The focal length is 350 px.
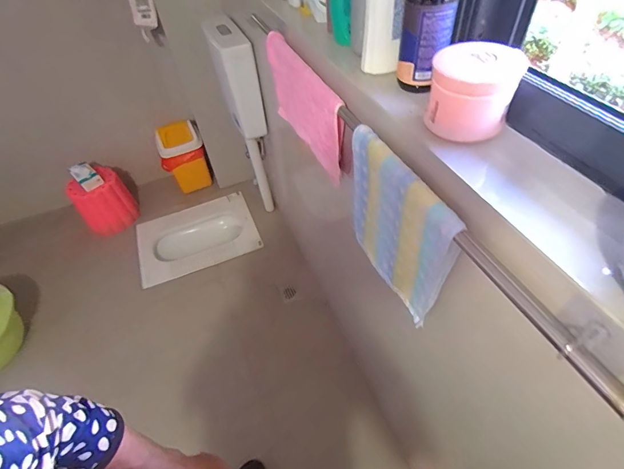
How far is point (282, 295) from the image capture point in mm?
1525

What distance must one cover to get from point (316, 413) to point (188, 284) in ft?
2.604

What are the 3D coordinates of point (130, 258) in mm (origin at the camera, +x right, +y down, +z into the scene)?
(-891, 116, 1728)

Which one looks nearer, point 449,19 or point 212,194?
point 449,19

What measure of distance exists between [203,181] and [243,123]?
749 millimetres

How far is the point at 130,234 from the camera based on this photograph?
1.861 meters

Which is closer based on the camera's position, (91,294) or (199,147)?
(91,294)

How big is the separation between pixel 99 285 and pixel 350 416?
1.229 meters

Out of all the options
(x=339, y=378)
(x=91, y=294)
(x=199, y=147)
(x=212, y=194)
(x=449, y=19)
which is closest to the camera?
(x=449, y=19)

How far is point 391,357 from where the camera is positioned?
131.7 cm

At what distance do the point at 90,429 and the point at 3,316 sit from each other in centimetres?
139.7

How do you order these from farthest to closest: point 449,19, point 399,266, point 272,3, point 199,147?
point 199,147
point 272,3
point 399,266
point 449,19

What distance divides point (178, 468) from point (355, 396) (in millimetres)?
957

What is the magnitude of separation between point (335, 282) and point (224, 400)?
0.625 meters

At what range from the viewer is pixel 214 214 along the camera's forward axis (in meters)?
1.921

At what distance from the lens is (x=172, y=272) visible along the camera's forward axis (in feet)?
5.516

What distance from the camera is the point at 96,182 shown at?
67.13 inches

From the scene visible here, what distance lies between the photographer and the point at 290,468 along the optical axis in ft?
3.860

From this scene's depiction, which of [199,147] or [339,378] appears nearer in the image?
[339,378]

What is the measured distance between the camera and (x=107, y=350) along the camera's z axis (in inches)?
54.62

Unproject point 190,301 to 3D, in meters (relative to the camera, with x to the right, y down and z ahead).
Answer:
(-0.533, 0.291, 1.542)

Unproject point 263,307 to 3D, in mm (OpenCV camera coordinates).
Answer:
(-206, 311, 1508)

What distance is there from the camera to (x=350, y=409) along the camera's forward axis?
126.6 cm
